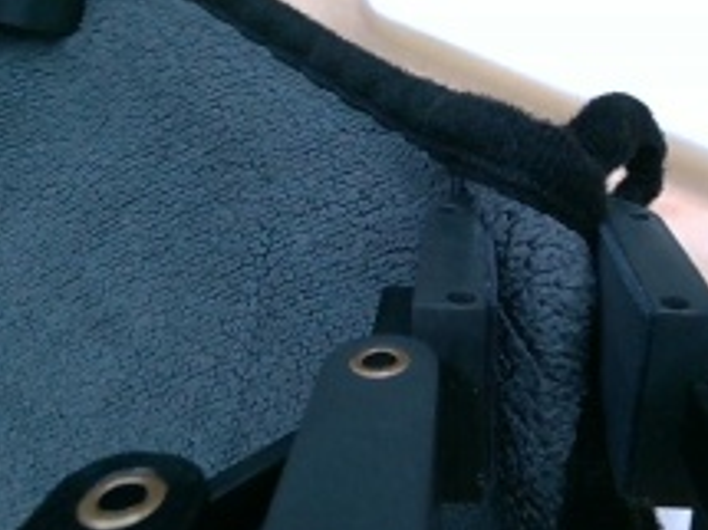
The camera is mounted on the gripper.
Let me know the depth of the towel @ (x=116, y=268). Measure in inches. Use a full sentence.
Looking through the camera, the towel @ (x=116, y=268) is about 5.3 inches away.
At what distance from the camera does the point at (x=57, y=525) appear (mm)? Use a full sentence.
The camera sees the point at (x=57, y=525) at a depth of 59 millimeters.
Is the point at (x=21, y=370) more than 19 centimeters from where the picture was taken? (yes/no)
No
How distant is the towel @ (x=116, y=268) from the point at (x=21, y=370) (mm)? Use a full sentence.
The 3D distance between the point at (x=21, y=370) and the towel @ (x=116, y=268) comes to 23 millimeters.
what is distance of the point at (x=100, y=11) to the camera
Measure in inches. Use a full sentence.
The z-distance from the camera to the point at (x=100, y=11) is 6.0 inches.
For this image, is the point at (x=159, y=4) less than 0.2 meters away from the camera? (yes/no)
Yes
